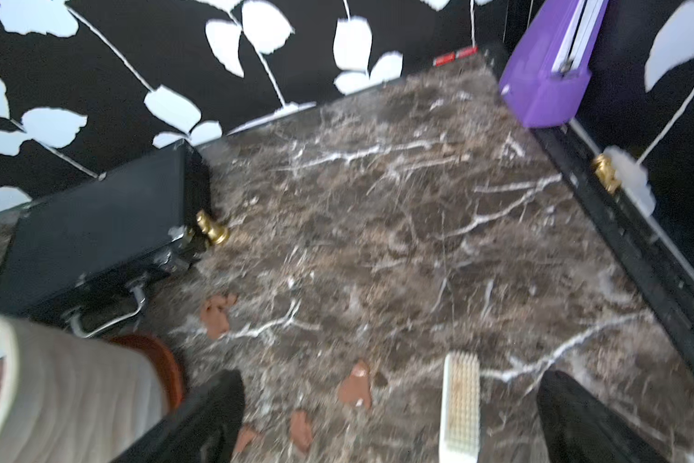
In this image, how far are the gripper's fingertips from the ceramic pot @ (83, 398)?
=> About 33.8 centimeters
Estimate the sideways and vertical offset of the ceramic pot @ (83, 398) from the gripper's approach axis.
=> Left 26.9 centimeters, then down 17.4 centimeters
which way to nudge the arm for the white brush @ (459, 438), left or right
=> Right
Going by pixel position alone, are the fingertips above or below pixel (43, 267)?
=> Below
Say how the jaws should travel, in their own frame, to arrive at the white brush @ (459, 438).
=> Right 6.6 centimeters, then down 21.4 centimeters, then forward 10.2 centimeters
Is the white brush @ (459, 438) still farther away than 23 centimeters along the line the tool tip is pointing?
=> No
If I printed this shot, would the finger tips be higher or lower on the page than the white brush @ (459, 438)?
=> Higher
